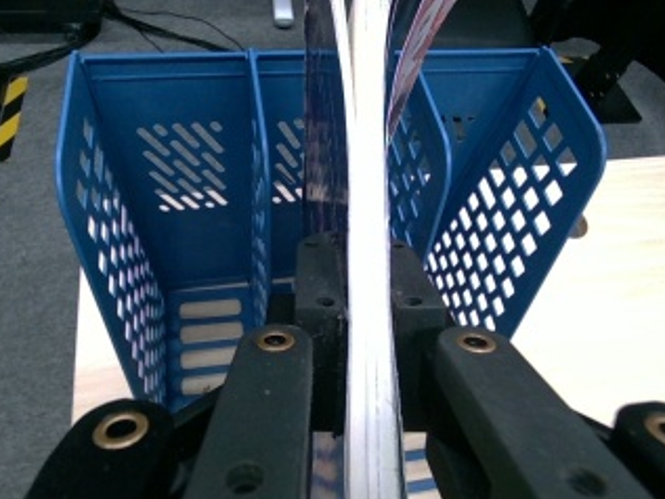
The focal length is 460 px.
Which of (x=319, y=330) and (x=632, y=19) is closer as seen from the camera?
(x=319, y=330)

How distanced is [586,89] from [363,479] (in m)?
1.858

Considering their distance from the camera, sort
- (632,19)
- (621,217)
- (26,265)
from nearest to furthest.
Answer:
1. (621,217)
2. (26,265)
3. (632,19)

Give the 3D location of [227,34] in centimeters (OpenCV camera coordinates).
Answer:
(-37.4, -76.6, 160.2)

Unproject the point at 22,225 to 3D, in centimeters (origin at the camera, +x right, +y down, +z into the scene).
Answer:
(-79.5, -6.2, 112.5)

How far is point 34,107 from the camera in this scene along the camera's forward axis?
1316 mm

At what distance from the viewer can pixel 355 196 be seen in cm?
8.7

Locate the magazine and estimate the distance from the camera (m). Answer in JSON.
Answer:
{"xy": [370, 261], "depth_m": 0.083}

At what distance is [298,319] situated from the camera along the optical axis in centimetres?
8.2

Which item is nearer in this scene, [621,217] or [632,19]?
[621,217]

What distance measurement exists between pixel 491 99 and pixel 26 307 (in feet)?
3.684

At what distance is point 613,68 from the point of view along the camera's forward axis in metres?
1.524

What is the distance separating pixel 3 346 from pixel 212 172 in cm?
97.6

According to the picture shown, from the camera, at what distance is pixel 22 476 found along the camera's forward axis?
2.838 feet

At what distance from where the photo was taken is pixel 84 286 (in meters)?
0.434

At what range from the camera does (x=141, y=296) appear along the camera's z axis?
31.0 cm

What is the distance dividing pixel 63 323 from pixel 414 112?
1055 mm

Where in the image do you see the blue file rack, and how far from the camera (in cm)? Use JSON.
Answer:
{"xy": [129, 250], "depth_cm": 28.8}

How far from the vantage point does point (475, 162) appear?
0.337 metres
